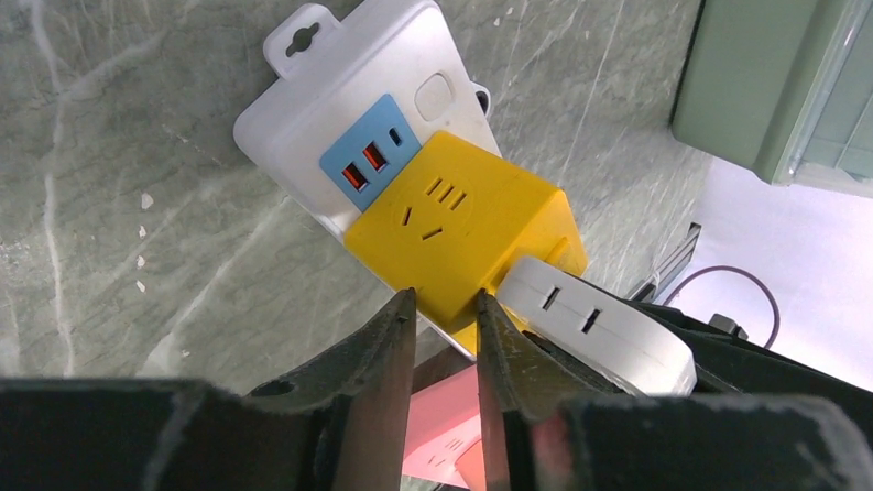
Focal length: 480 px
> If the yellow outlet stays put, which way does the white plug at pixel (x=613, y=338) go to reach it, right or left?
Left.
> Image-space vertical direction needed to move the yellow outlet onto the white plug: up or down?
Down.
